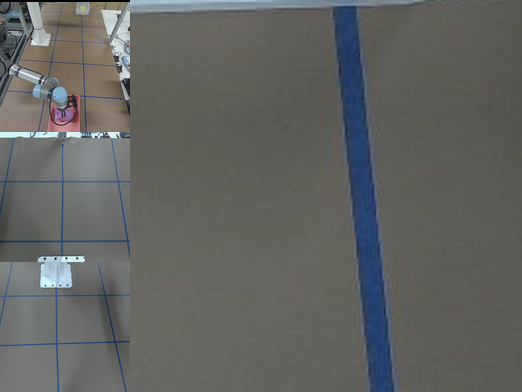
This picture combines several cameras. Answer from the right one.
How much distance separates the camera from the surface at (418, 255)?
~39.4 centimeters

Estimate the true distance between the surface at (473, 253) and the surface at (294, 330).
~8.2 centimeters

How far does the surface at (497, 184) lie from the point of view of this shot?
~39.4 centimeters

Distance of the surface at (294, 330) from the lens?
~39.3 centimeters

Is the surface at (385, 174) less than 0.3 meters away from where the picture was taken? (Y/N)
N

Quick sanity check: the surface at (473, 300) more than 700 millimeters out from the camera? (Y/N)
N

